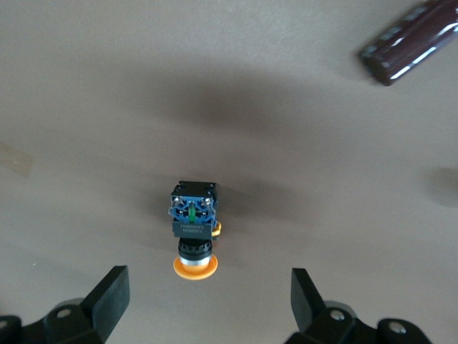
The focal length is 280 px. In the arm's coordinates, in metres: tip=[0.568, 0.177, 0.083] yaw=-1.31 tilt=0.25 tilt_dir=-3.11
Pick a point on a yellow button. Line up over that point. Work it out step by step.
Yellow button: at (193, 225)
Where the gripper would land: (223, 206)
Offset right in the image ≈ -0.021 m
Offset up in the image ≈ -0.002 m
Image right, in the arm's axes = (cos(yaw), sin(yaw)) = (cos(-1.31), sin(-1.31)) = (0.258, -0.966)
Image up, in the arm's axes = (-sin(yaw), cos(yaw)) = (0.966, 0.258)
Move = offset right × image right + offset up × image up = -0.021 × (0.258, -0.966) + (-0.002) × (0.966, 0.258) = (-0.007, 0.020) m
New position = tip + move = (0.568, 0.177) + (-0.007, 0.020) = (0.561, 0.197) m
Distance to move = √((-0.007)² + 0.020²) = 0.021 m
Lined up before moving (within 0.02 m)? 0.021 ≥ 0.02, so no
